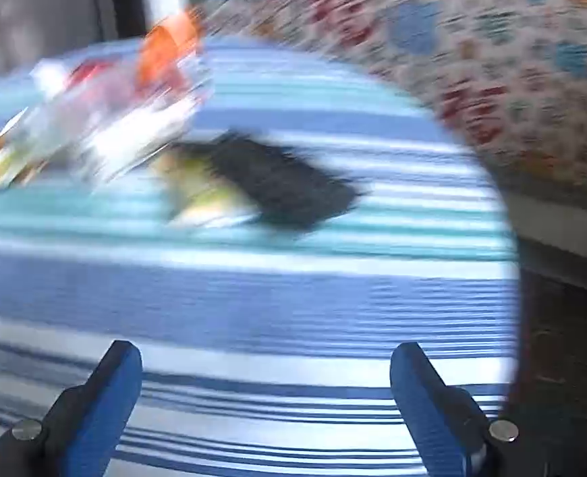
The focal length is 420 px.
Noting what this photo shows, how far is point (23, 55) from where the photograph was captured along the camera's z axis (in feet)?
2.624

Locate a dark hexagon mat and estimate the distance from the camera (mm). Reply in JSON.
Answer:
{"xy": [580, 347], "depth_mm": 656}

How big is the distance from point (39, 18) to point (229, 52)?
0.656 m

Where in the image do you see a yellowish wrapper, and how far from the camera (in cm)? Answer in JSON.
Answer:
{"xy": [203, 191], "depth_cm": 26.4}

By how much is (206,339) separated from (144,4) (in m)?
0.664

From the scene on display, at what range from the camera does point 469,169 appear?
1.057ft

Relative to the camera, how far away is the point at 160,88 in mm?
331

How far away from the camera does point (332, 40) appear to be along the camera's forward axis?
0.613m

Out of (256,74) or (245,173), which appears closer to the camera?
(245,173)

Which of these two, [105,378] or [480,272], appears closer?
[105,378]

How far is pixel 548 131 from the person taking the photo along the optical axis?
22.40 inches

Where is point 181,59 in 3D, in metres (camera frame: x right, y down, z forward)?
(-0.095, -0.155, 0.325)

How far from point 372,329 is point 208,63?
30.3 cm

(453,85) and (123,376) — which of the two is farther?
(453,85)

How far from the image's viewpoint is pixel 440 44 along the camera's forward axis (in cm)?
55.5

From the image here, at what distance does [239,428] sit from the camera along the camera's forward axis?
17.2 centimetres

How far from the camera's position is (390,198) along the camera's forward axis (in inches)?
11.17

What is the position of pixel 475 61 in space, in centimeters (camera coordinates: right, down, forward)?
(28.3, -26.8, 55.3)

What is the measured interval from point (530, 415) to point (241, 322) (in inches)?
24.72
